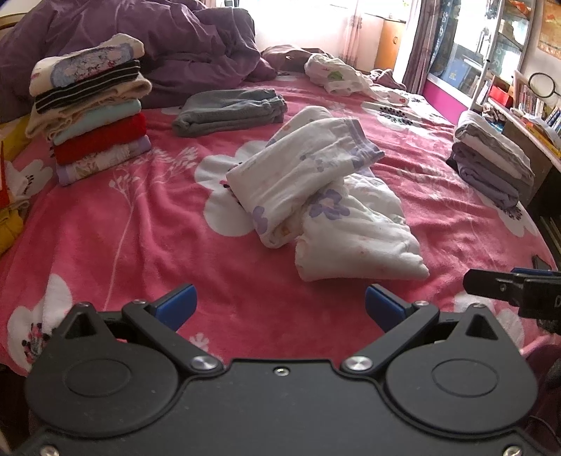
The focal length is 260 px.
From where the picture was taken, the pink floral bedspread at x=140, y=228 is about 0.317 m away.
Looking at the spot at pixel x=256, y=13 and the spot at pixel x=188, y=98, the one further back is the spot at pixel x=256, y=13.
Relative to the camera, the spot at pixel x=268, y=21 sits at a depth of 2.522 m.
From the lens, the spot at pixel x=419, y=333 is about 0.072 m away.
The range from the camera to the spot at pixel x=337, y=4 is 2.360 m.
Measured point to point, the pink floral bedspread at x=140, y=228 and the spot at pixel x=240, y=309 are 0.174 m apart.
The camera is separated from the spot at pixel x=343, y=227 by 0.279 m.
